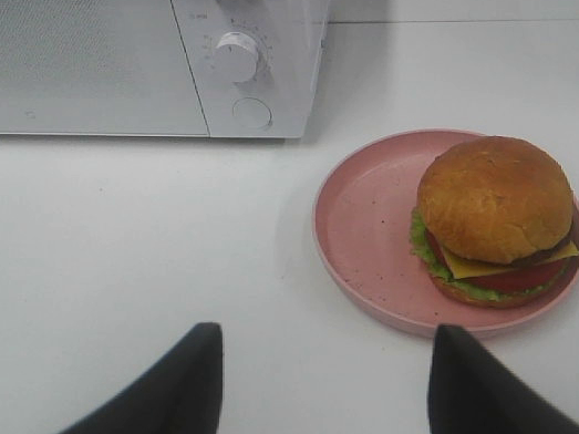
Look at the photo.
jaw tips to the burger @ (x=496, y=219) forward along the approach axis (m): 0.212
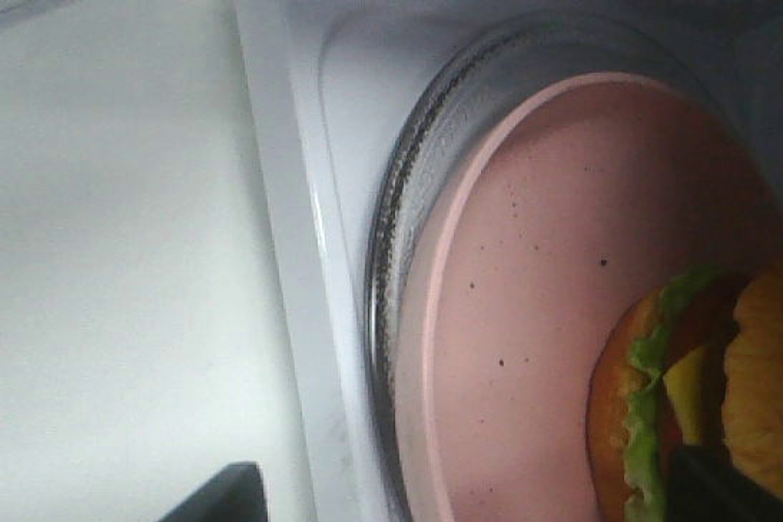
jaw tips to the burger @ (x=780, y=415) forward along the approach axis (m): 0.065
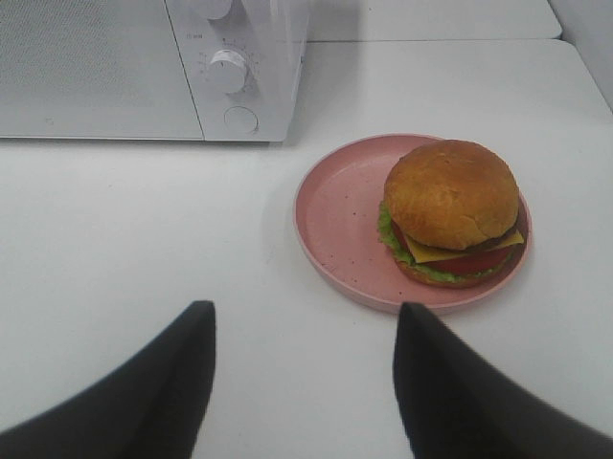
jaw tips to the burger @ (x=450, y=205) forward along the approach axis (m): 0.214
